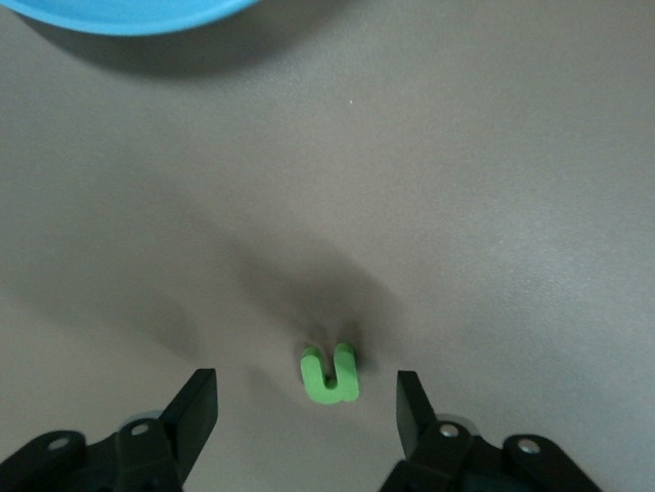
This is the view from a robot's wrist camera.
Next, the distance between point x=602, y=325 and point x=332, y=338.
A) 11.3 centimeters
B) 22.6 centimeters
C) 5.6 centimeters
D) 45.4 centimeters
A)
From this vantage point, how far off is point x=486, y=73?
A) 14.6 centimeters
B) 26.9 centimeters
A)
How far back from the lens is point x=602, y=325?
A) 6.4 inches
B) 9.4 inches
A)
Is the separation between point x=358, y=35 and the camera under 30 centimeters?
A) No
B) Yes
B)
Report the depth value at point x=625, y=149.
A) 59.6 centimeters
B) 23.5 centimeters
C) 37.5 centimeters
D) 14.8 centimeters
D)
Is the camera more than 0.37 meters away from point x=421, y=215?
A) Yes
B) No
B)
